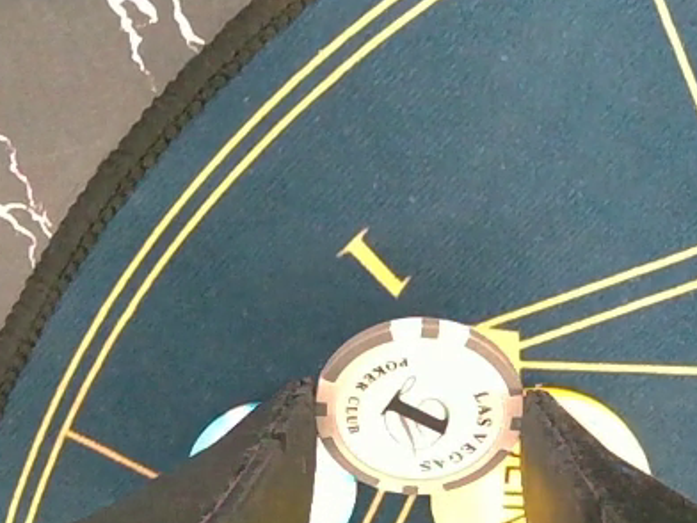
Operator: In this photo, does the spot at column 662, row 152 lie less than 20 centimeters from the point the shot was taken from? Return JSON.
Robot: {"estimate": true}
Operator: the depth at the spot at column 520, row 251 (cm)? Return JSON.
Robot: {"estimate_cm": 16.5}
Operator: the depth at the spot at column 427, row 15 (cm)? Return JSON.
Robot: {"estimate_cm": 15.9}
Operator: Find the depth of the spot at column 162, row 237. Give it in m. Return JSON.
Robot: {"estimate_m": 0.176}
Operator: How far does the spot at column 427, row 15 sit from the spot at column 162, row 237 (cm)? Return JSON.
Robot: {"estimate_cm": 7.5}
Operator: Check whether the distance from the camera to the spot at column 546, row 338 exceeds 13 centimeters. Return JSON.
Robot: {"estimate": true}
